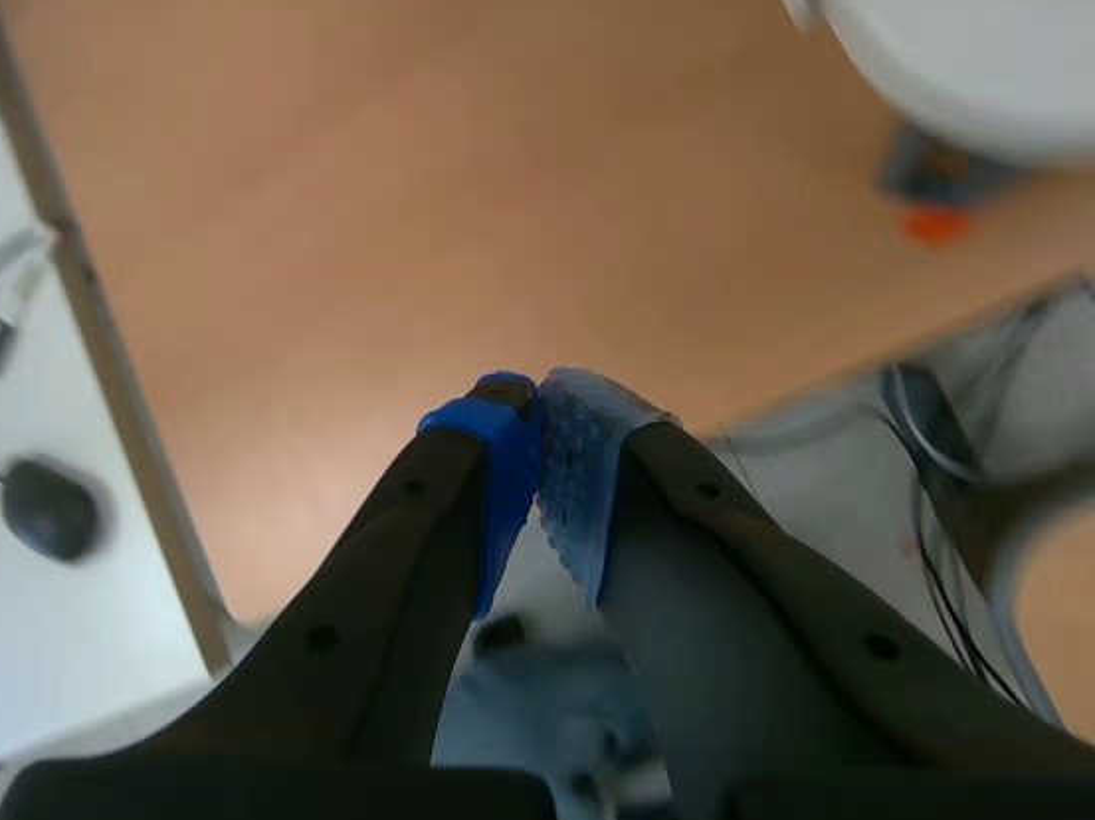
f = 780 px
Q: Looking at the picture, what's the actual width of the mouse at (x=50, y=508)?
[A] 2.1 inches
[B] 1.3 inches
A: [A] 2.1 inches
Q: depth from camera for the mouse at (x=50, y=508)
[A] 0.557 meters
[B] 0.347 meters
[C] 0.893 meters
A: [A] 0.557 meters
